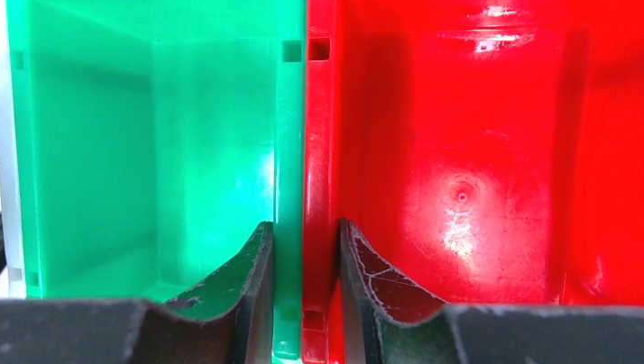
[INFO] camera range to the red bin at pixel (473, 121): 185 mm
[INFO] depth at point (630, 95): 158 mm
[INFO] 3D distance between the red bin at pixel (473, 121) and point (353, 117): 65 mm
